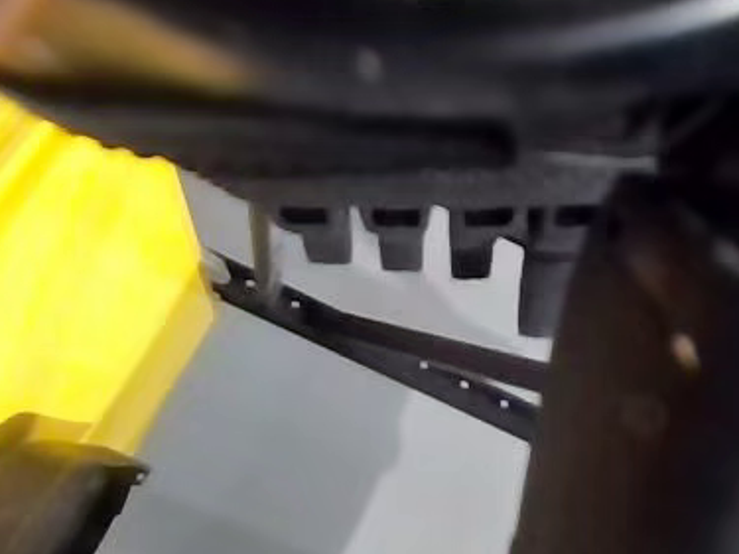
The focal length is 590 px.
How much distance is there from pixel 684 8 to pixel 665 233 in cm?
1.7

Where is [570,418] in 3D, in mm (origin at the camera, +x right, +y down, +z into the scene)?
(21, 15, 59)

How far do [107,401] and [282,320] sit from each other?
24.2 centimetres

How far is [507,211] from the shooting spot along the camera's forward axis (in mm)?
89

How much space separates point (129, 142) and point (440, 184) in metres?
0.033

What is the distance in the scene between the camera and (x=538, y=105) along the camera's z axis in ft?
0.168

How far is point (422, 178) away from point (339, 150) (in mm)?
11

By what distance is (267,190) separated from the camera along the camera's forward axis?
79 mm

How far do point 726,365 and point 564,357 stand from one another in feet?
0.061

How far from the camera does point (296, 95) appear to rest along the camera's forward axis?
0.054 metres

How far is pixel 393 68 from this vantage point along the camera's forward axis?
51 mm

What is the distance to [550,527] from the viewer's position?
61 millimetres

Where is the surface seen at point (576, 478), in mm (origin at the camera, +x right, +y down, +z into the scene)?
(21, 21, 58)

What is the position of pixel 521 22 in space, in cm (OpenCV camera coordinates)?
(1.2, -2.0, 4.6)

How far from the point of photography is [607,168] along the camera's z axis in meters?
0.058

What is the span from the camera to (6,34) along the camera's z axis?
55 mm

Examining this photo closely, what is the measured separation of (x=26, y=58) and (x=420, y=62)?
34mm

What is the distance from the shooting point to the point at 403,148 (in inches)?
2.35
